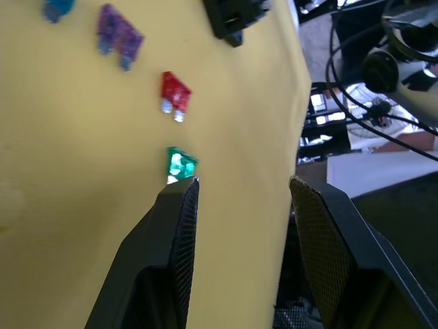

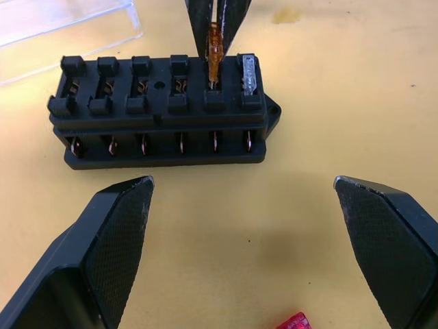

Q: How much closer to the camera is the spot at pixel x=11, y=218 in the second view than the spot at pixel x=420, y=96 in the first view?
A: 250 mm
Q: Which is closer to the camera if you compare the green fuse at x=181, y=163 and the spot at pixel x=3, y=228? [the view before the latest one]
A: the spot at pixel x=3, y=228
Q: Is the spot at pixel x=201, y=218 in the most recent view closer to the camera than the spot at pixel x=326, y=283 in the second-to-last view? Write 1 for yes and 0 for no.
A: 0
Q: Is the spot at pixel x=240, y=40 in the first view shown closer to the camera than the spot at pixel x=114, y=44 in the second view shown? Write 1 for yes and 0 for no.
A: 0
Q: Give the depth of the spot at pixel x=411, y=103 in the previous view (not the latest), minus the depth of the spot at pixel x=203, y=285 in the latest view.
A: 275 mm
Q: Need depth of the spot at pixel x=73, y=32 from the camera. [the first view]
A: about 93 mm
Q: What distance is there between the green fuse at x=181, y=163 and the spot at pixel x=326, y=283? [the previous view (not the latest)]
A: about 84 mm
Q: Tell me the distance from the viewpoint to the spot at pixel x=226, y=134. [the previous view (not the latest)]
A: about 186 mm
